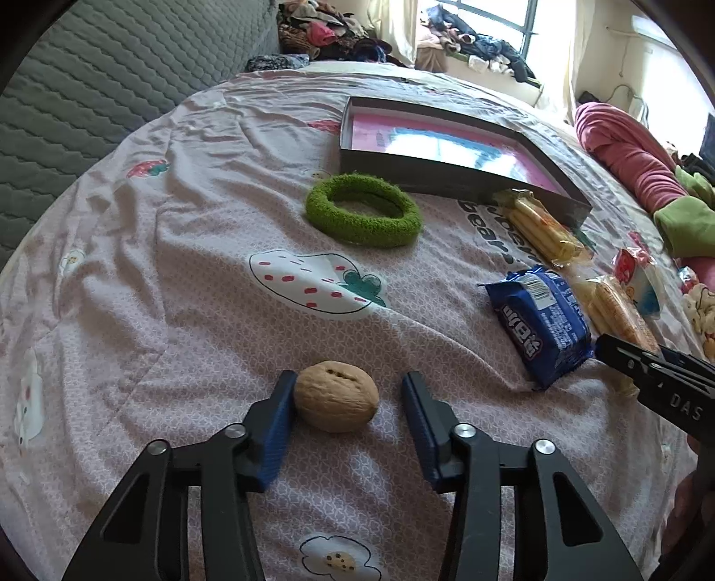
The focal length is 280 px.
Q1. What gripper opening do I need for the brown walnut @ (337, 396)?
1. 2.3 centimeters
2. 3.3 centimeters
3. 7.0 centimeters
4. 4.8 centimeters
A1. 2.

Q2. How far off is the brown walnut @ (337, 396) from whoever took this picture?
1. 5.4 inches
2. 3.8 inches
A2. 2.

